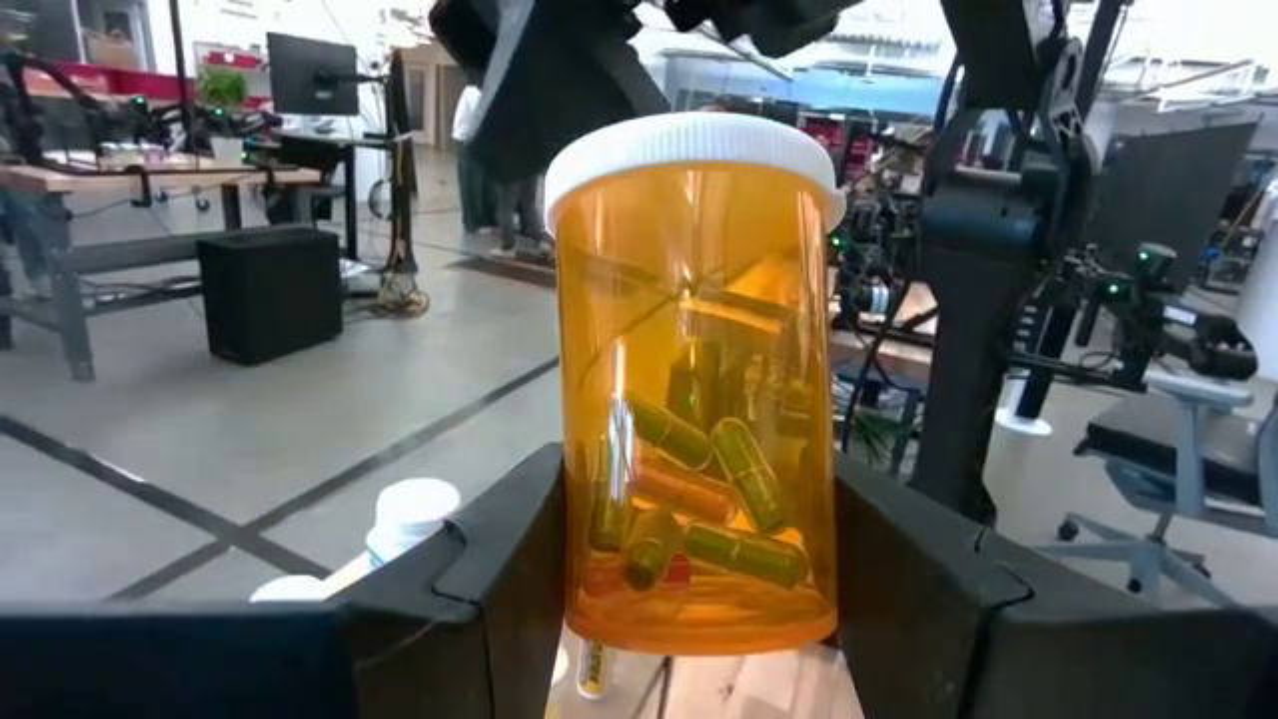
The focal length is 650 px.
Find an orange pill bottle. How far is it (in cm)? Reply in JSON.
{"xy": [695, 408], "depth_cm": 8.8}
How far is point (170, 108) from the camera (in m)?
3.335
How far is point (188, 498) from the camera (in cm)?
209.3
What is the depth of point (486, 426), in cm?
280.5
